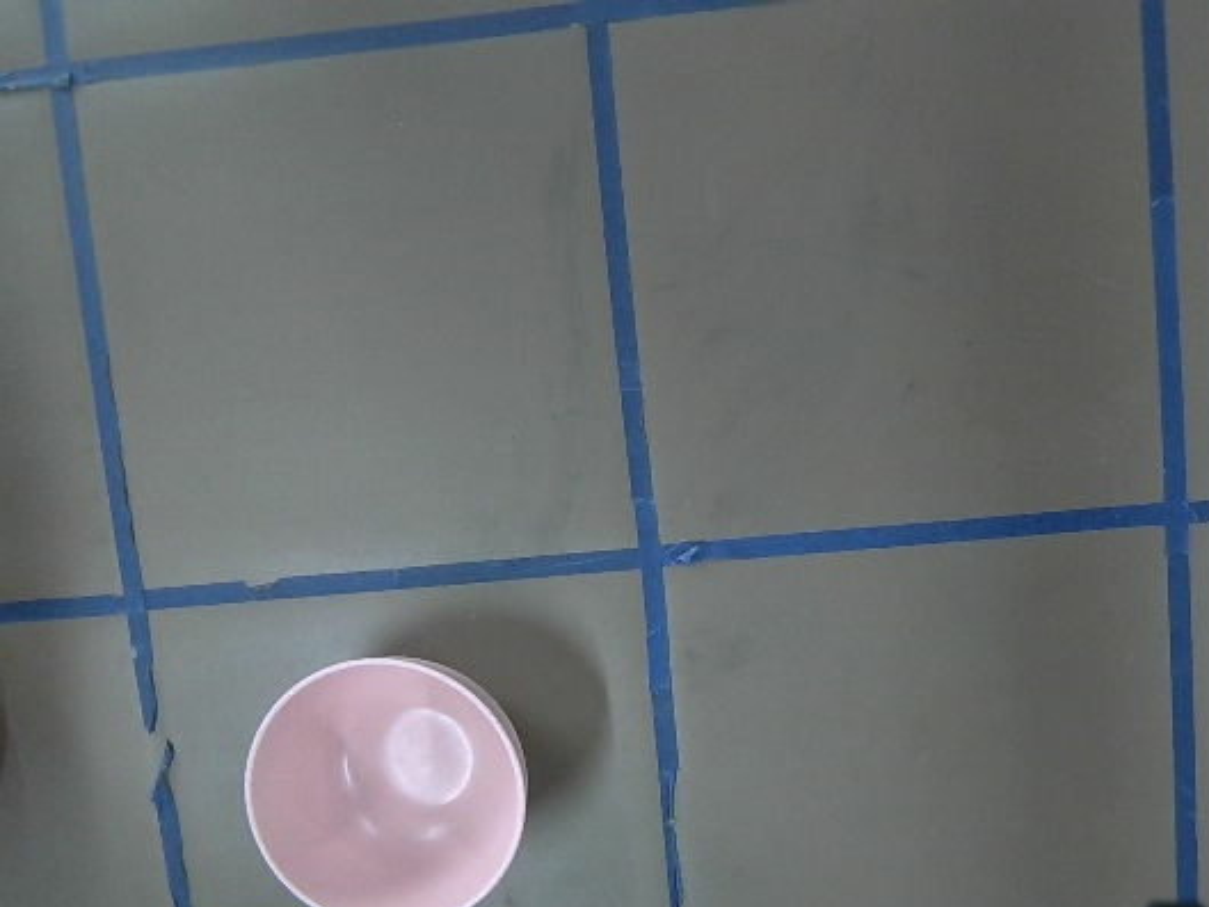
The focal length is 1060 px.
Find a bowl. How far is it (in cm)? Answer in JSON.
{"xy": [382, 775], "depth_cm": 50.1}
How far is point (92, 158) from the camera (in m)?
0.469
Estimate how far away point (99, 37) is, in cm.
46.2
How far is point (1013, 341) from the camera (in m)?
0.464
